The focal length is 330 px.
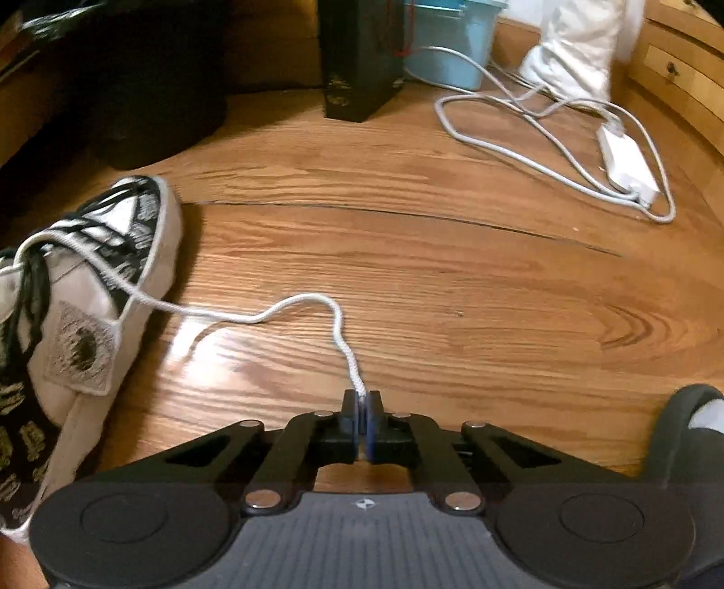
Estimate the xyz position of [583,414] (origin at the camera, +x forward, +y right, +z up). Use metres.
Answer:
(0.160, 0.132, -0.068)

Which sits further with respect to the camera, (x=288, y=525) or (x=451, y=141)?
(x=451, y=141)

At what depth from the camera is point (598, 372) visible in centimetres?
17.6

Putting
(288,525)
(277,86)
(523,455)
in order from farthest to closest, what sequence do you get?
(277,86) → (523,455) → (288,525)

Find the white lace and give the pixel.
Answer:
[337,323]

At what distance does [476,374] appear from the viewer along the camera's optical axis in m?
0.178

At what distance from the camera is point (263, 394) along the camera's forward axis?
17.1 centimetres

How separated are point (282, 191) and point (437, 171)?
145mm

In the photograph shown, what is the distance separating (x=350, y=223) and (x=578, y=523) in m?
0.237

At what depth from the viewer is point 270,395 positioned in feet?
0.558

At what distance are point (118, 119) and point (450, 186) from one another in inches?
14.41

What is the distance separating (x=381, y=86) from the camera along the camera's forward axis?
0.379 metres

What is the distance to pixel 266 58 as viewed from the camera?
1.385ft

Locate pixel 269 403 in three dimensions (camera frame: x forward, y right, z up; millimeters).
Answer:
(167, -49, -57)

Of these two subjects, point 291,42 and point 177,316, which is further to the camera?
point 291,42

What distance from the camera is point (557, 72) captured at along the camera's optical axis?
1.587 feet

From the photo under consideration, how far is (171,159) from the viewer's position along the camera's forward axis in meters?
0.337

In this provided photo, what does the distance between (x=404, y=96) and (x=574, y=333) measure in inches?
16.10
